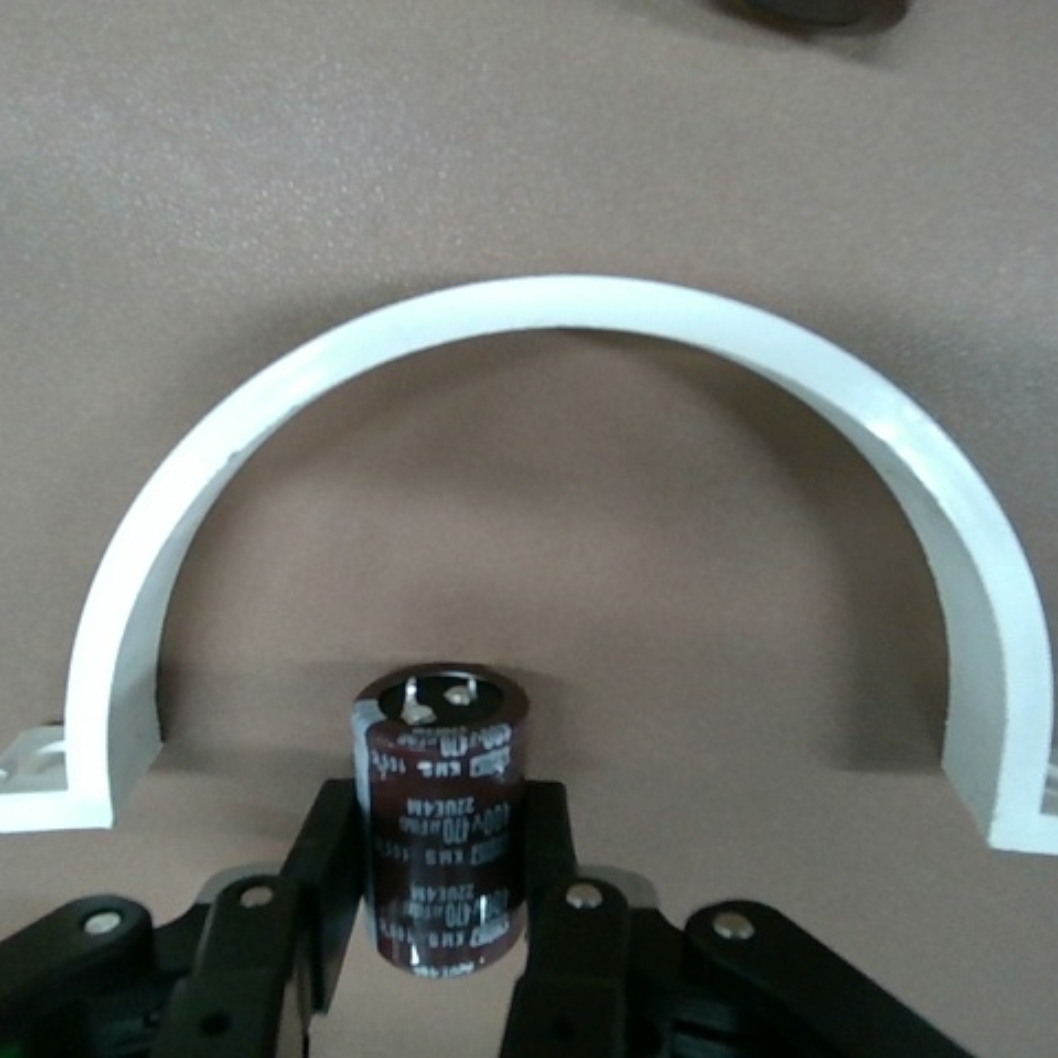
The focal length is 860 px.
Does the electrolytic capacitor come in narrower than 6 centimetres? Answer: Yes
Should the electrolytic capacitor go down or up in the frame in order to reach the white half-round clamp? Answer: up
